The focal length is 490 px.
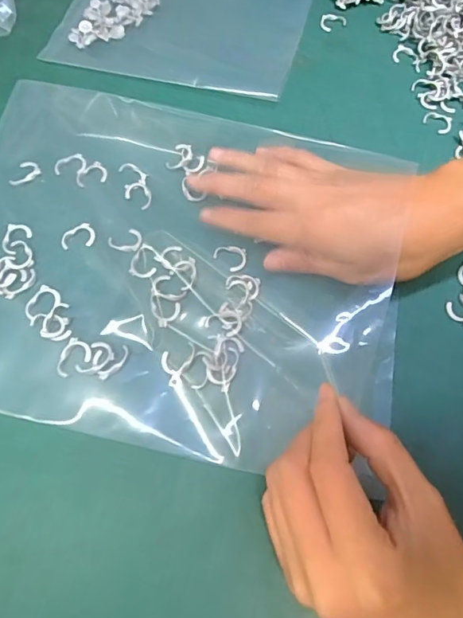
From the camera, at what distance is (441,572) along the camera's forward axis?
21.0 cm

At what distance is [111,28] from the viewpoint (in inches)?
14.77

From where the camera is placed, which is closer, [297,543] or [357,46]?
[297,543]

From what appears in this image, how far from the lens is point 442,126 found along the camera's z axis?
0.34 metres

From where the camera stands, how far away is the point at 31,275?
12.60 inches

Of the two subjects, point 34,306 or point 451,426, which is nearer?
point 451,426

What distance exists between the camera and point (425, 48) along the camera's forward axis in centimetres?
35.4

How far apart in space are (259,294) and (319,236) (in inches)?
2.28

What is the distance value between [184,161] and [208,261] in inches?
3.03

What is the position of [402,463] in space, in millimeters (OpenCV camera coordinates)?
(75, 64, 226)

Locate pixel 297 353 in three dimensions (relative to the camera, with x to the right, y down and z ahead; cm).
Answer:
(4.0, 2.3, 29.8)

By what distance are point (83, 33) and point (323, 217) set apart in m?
0.27

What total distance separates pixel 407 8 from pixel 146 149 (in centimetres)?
25.3

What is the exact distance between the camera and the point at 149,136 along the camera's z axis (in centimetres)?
33.6

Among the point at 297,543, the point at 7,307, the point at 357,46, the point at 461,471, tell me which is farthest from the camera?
the point at 357,46

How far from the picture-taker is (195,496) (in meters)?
0.28

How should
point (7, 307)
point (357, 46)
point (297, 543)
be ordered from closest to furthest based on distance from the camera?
point (297, 543) < point (7, 307) < point (357, 46)

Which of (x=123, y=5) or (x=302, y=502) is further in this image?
(x=123, y=5)

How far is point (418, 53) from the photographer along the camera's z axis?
35.8cm

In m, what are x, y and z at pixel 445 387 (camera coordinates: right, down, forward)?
(0.124, 0.043, 0.289)

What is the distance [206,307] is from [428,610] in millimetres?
176

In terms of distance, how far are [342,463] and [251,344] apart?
101 mm

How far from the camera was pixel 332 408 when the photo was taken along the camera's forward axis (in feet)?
0.76
